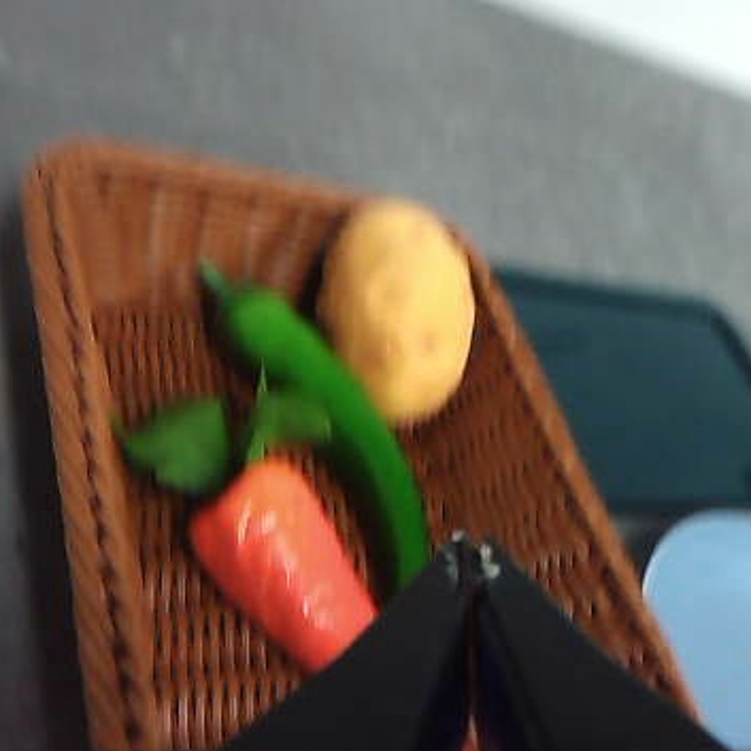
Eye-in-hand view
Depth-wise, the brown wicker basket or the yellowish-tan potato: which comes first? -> brown wicker basket
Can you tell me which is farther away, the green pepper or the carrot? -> green pepper
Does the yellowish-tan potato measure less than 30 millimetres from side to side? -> no
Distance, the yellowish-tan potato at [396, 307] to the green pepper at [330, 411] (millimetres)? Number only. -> 48
